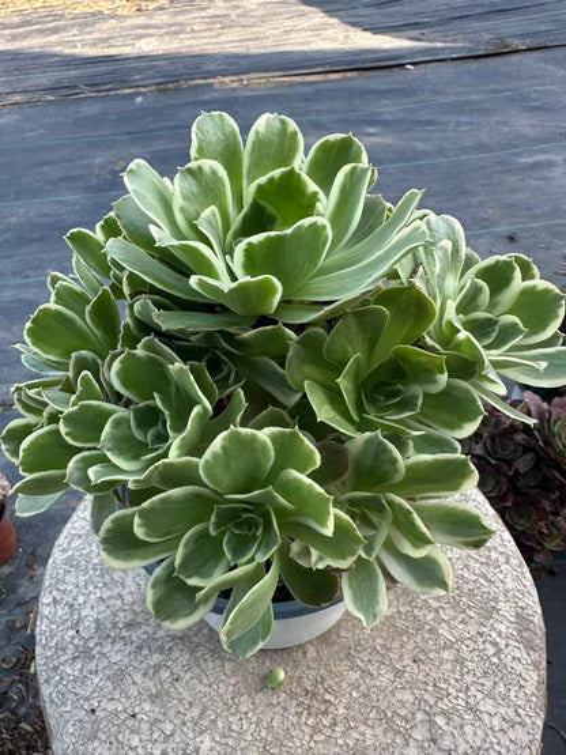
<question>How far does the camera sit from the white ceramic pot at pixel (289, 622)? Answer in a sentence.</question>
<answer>In camera coordinates, the white ceramic pot at pixel (289, 622) has a depth of 72.1 centimetres.</answer>
